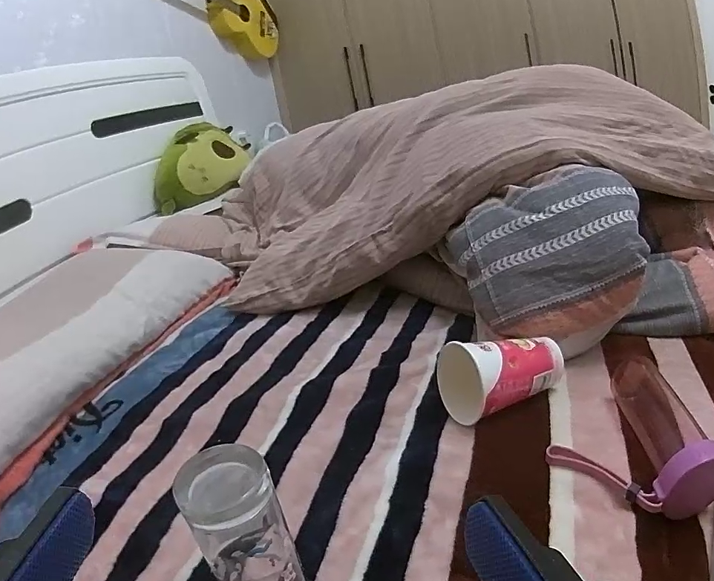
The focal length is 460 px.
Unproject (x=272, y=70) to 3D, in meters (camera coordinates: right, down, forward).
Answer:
(-0.387, -1.168, 2.186)

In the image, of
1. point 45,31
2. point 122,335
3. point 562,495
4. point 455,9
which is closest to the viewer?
point 562,495

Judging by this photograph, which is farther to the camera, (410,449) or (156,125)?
(156,125)

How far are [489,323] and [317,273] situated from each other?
0.28 metres

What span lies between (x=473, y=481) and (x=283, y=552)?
7.37 inches

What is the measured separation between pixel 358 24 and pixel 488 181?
1.79 metres

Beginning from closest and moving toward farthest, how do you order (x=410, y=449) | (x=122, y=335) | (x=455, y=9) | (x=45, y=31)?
(x=410, y=449) < (x=122, y=335) < (x=45, y=31) < (x=455, y=9)

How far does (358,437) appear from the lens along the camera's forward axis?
43.8 centimetres

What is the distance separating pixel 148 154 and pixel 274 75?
1.23 m

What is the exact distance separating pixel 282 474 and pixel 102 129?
3.612 feet

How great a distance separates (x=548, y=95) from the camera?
66.2 centimetres

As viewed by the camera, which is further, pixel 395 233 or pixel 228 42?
pixel 228 42

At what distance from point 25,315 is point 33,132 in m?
0.52

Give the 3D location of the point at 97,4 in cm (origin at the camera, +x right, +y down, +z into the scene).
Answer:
(-77.6, -100.4, 112.1)

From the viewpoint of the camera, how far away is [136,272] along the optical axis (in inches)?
29.45

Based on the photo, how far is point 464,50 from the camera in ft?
6.16

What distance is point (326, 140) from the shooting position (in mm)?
884

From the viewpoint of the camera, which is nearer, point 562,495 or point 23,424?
point 562,495

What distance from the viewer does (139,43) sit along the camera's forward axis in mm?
1323

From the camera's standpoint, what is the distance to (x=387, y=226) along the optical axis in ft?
2.19

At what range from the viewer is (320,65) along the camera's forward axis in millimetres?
2110

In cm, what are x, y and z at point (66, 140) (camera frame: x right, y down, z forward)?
(-70.3, -41.6, 94.6)

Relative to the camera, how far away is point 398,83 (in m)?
2.05
